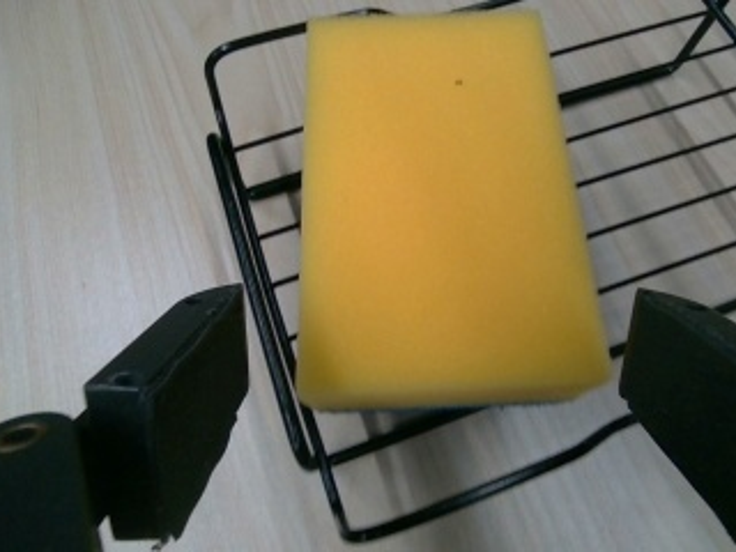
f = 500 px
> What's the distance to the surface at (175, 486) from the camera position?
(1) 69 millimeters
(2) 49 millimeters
(1)
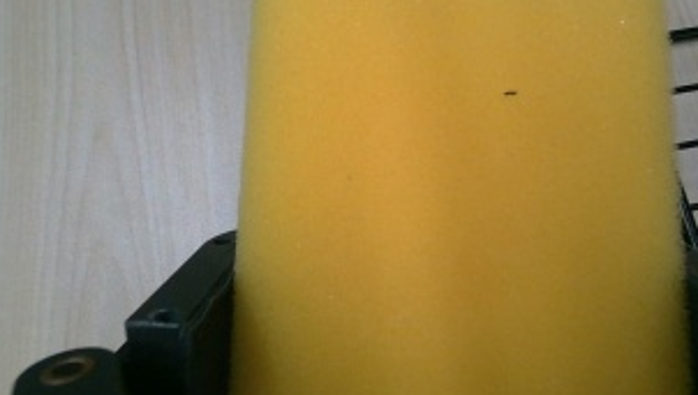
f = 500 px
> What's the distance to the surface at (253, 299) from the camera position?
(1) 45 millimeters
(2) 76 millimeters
(2)
